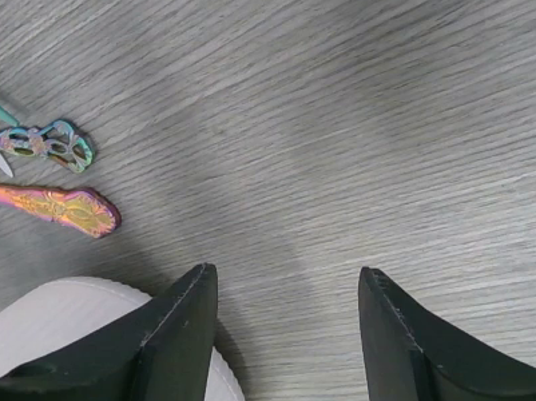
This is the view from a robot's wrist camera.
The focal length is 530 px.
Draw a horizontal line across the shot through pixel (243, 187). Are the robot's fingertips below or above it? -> Below
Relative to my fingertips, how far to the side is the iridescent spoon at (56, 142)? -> 106 mm left
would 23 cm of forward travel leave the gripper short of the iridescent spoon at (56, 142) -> No
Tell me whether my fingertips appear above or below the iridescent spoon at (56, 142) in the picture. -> Below
